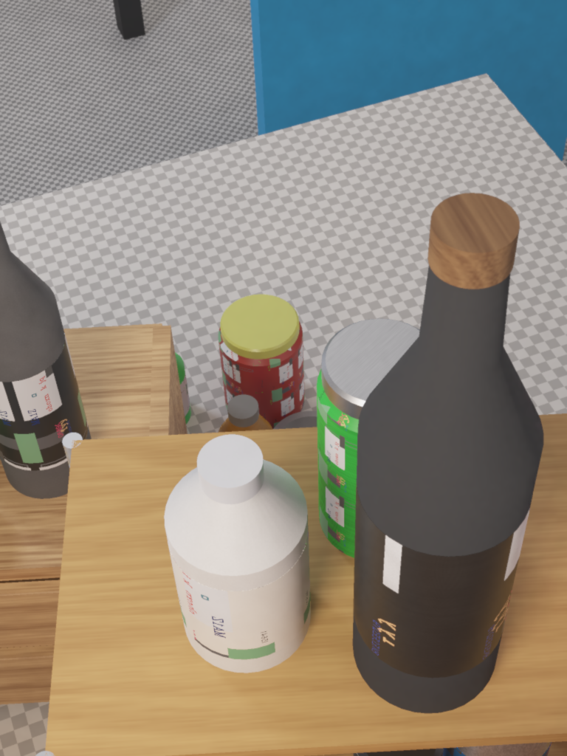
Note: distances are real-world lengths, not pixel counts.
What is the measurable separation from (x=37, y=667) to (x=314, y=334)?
53.5cm

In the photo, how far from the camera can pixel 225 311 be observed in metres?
1.259

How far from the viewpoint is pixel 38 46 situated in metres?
3.173

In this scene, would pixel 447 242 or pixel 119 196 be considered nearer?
pixel 447 242

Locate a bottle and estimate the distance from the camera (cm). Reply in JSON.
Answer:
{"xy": [445, 475], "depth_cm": 46.5}

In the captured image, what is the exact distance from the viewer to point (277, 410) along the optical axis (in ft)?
4.247

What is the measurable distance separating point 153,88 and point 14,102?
0.351 metres

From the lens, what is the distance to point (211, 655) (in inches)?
24.62

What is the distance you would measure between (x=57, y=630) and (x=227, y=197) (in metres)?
0.997

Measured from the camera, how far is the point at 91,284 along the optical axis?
1.478 metres

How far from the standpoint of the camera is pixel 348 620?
64.8 centimetres

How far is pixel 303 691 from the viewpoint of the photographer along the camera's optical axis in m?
0.622

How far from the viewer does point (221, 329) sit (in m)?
1.245

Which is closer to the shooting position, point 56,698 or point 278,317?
point 56,698

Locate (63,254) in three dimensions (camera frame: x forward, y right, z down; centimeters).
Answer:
(151.5, -27.6, -15.6)

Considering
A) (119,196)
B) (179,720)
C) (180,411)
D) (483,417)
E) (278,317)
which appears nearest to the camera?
(483,417)

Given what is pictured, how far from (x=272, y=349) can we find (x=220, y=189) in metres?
0.428

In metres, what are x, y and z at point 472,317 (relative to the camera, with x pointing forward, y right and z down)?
(0.422, 0.066, -0.021)
